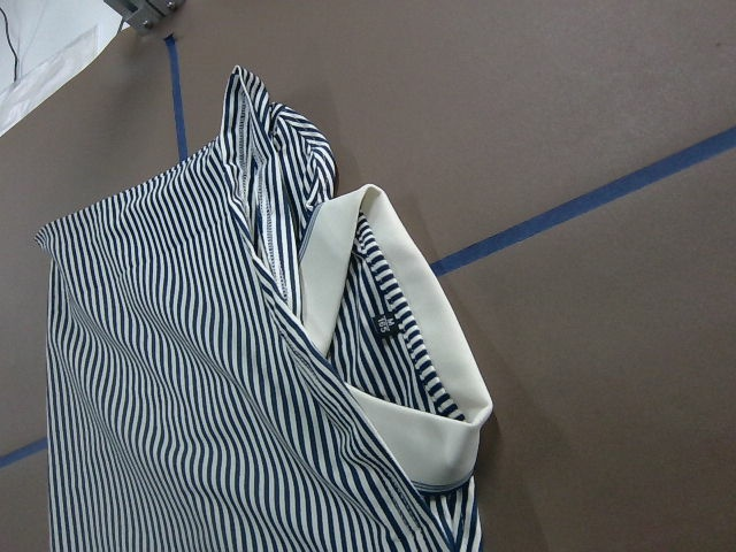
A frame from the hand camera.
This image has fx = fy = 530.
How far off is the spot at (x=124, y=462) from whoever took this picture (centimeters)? 38.0 cm
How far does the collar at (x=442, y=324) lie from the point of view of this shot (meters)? 0.295 m
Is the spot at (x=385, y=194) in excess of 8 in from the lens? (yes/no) yes
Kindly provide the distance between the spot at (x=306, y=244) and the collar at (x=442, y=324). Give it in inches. 4.4 in
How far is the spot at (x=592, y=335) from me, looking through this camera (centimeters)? 26.5 cm
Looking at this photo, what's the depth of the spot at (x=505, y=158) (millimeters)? 316 mm
